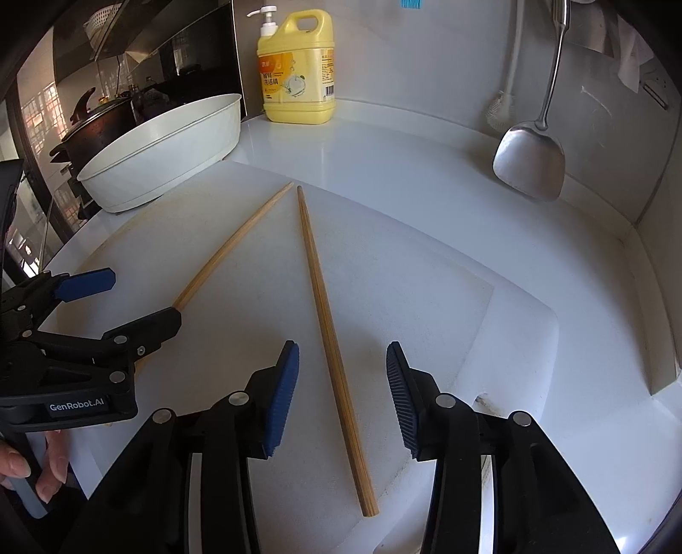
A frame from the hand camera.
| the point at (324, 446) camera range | 10.3 cm |
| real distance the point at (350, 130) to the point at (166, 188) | 28.4 cm |
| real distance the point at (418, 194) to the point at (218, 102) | 40.1 cm |
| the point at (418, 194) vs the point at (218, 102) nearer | the point at (418, 194) |
